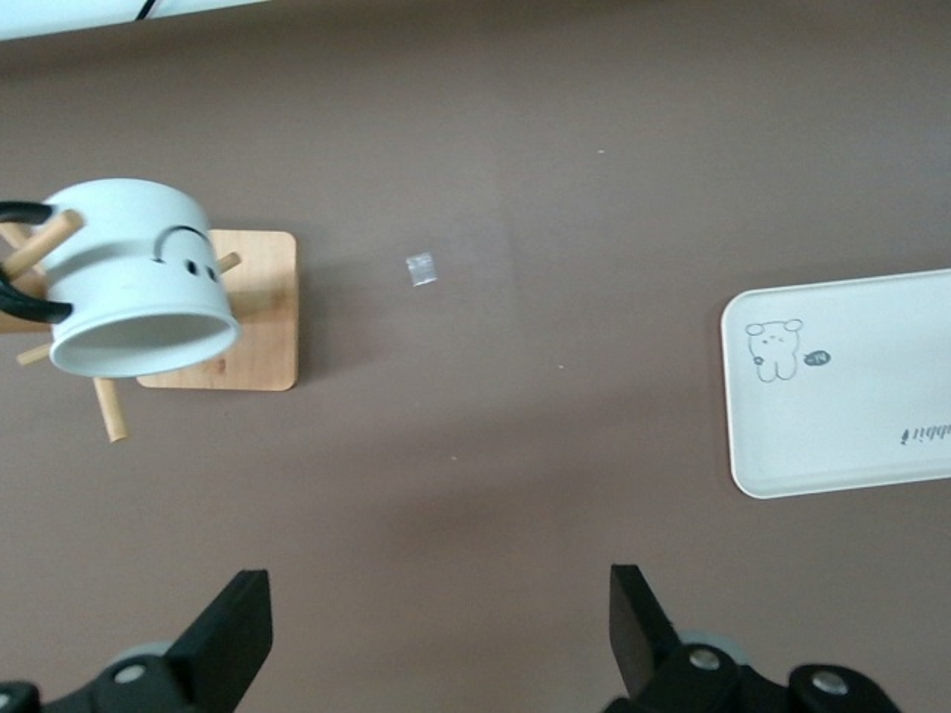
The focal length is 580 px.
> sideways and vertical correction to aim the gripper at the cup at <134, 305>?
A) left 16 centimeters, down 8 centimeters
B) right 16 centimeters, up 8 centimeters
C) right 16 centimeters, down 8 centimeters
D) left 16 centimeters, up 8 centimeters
D) left 16 centimeters, up 8 centimeters
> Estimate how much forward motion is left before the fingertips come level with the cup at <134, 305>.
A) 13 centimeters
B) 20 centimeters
A) 13 centimeters
